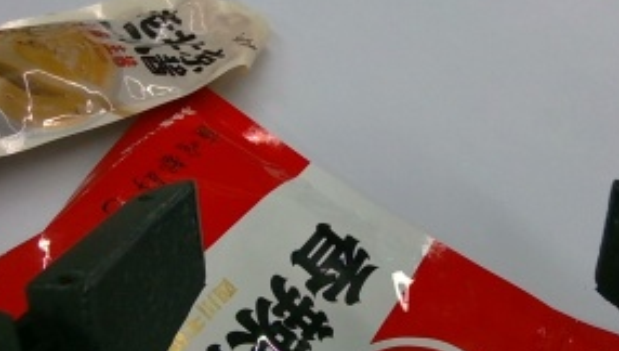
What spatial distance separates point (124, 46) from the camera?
201 mm

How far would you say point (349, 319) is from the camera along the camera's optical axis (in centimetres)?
15.3

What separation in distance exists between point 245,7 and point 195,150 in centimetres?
10.1

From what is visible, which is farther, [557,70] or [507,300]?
[557,70]

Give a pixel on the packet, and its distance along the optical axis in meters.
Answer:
[358,323], 0.152 meters

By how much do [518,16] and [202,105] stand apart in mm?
217

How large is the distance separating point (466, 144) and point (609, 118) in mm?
95

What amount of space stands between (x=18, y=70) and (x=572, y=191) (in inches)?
9.02

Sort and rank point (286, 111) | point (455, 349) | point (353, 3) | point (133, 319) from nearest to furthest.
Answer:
point (133, 319)
point (455, 349)
point (286, 111)
point (353, 3)

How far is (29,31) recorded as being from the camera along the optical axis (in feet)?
0.656

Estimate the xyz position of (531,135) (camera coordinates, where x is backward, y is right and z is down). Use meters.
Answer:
(-0.225, 0.111, -0.020)

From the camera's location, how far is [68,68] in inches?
7.14

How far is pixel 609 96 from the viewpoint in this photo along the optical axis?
25.3cm

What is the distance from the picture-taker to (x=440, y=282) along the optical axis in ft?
0.543

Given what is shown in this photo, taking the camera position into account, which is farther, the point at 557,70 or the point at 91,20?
the point at 557,70

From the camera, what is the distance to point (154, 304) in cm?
7.8

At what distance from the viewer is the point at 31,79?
175 mm

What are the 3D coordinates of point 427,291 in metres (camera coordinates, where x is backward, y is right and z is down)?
(-0.163, 0.042, 0.041)
